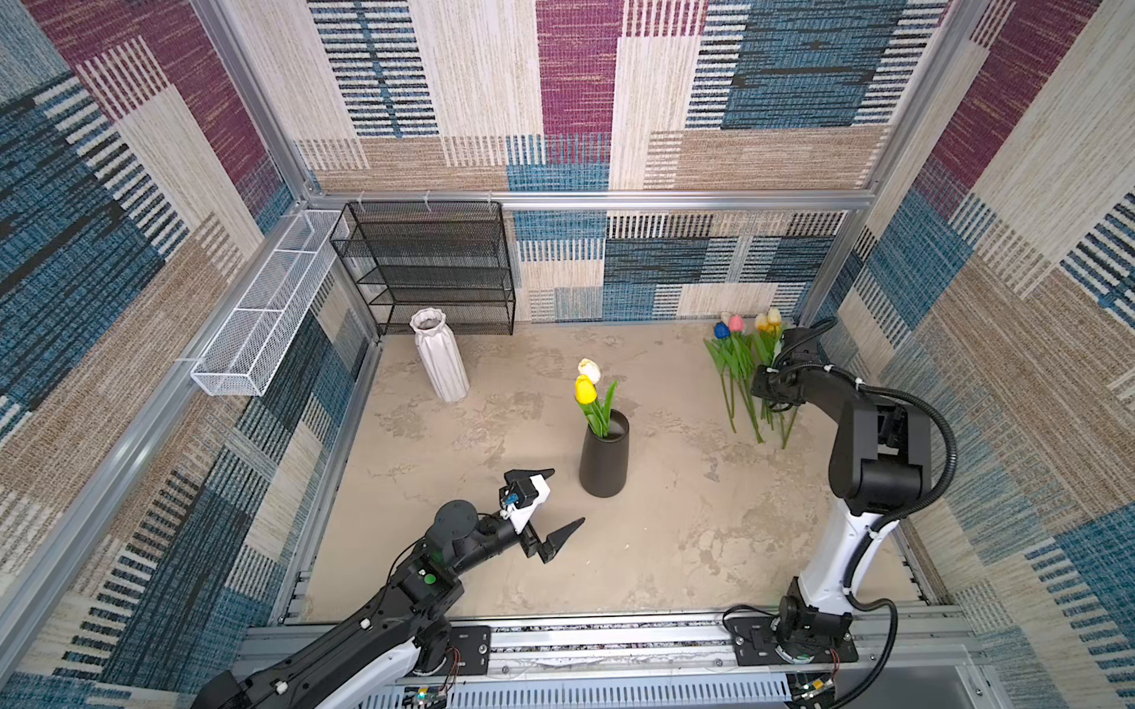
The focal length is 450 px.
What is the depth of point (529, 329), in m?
1.24
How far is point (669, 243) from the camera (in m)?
1.10
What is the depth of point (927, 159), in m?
0.85
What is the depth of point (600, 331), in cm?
123.5
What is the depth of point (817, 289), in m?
1.18
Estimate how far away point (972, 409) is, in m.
0.76
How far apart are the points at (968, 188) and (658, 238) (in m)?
0.57
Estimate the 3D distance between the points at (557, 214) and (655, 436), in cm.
55.6
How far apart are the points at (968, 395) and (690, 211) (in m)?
0.63
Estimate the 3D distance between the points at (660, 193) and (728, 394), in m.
0.49
